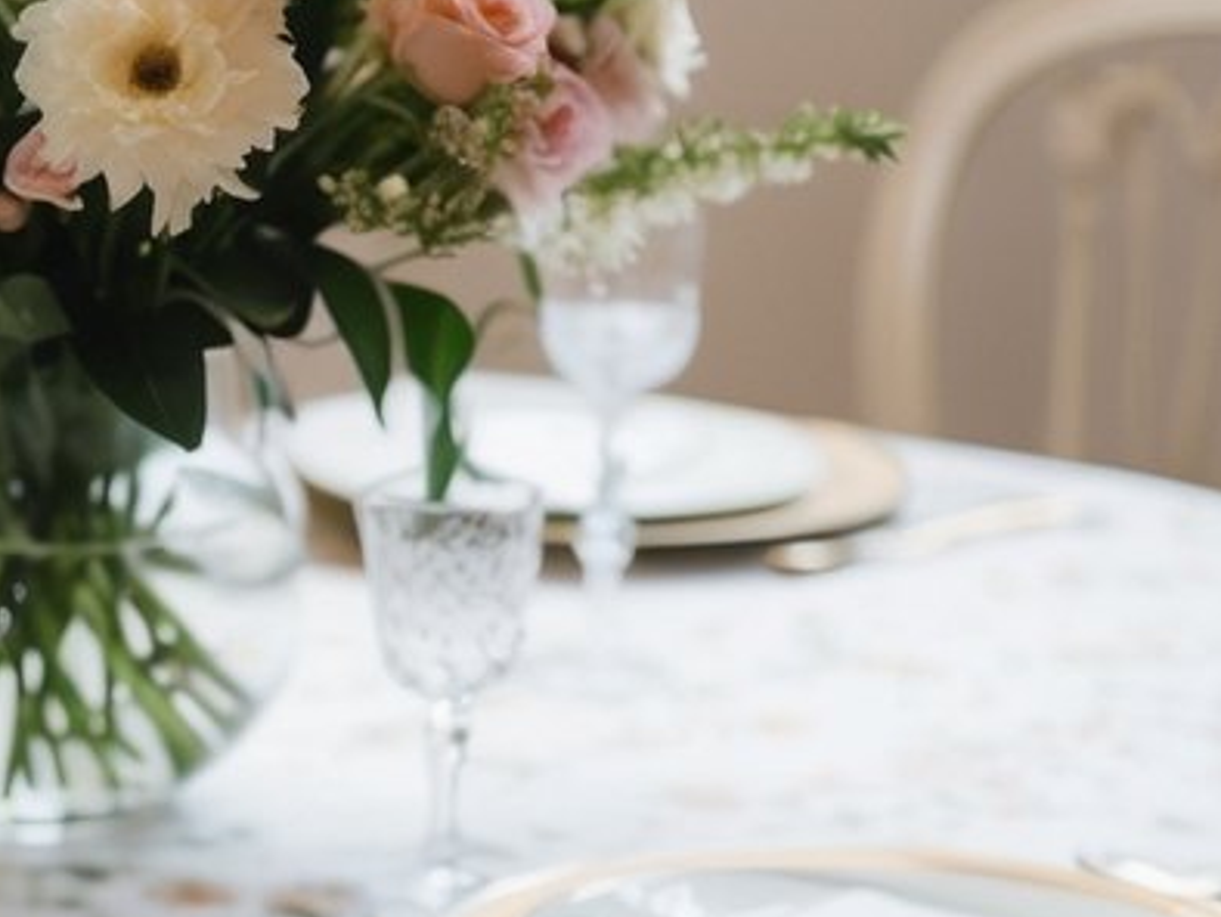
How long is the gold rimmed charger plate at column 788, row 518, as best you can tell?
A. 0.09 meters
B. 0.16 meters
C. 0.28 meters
C. 0.28 meters
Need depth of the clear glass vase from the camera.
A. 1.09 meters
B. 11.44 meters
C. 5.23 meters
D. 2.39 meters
D. 2.39 meters
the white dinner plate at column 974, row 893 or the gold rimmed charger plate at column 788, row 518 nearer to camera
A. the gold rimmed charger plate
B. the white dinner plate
B. the white dinner plate
